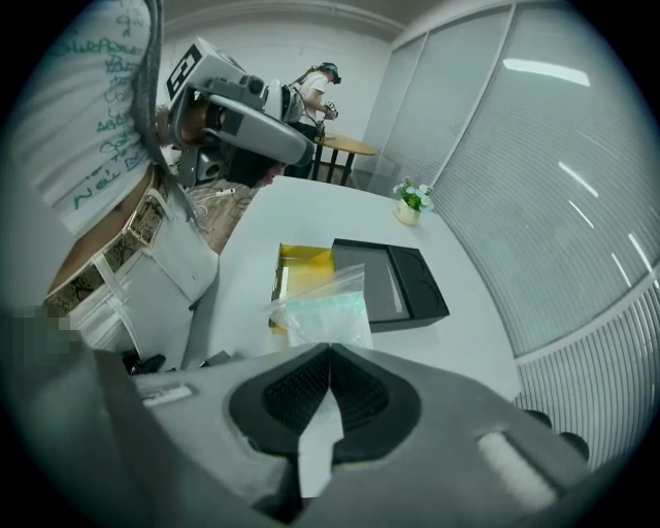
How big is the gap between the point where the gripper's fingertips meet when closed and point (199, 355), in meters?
0.27

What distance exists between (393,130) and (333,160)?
0.95m

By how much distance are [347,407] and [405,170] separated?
166.5cm

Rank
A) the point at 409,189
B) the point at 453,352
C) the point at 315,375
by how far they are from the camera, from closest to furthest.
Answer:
the point at 315,375
the point at 453,352
the point at 409,189

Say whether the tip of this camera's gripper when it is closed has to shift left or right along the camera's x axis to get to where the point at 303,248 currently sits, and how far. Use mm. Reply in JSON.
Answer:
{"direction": "left", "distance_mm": 56}

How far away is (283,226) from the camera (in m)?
0.45

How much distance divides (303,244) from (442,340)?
18.08 inches

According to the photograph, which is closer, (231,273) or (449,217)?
(231,273)

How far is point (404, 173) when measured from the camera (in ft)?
4.12

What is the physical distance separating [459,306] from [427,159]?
1146mm

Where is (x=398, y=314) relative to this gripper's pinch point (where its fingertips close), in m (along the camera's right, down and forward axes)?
(0.141, 0.043, 0.179)

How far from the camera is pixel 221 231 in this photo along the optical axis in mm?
1274

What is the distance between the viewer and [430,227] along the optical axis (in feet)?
2.33

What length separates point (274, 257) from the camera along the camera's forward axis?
37.7cm

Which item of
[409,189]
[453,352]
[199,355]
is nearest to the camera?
[199,355]

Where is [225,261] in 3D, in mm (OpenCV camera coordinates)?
(-254, -10, 334)

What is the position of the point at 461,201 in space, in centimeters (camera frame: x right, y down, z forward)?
(76.5, -37.4, 71.6)

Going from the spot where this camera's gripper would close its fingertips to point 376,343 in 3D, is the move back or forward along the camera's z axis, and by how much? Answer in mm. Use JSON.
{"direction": "forward", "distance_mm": 194}

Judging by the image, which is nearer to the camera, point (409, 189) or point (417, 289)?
point (417, 289)

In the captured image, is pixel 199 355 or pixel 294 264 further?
pixel 294 264

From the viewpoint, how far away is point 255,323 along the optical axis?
273mm

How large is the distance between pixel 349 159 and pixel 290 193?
1.67 meters

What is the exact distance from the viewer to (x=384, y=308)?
0.943 feet

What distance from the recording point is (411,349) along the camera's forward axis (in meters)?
0.31

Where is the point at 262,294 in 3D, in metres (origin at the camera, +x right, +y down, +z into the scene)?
(-0.145, 0.062, 0.312)

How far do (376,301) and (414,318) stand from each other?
0.08 m

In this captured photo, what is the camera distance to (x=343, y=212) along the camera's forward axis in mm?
573
